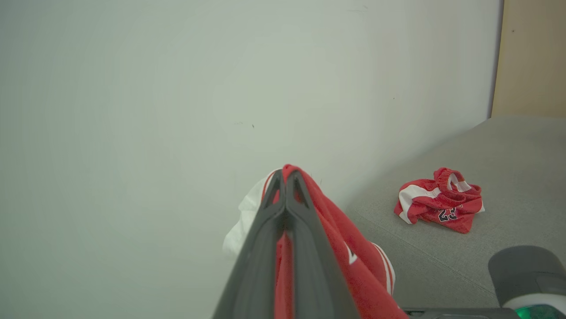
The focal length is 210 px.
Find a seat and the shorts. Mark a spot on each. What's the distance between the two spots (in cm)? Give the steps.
Seat: at (508, 160), depth ≈ 61.7 cm
Shorts: at (440, 205), depth ≈ 45.3 cm
Gap in the image plane ≈ 35.8 cm
Depth gap = 61.7 - 45.3 = 16.4 cm
Distance = √(gap in the image plane² + depth gap²) = √(35.8² + 16.4²) = 39.4 cm
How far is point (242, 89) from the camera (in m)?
0.525
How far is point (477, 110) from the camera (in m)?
1.175
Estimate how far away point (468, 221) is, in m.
0.435
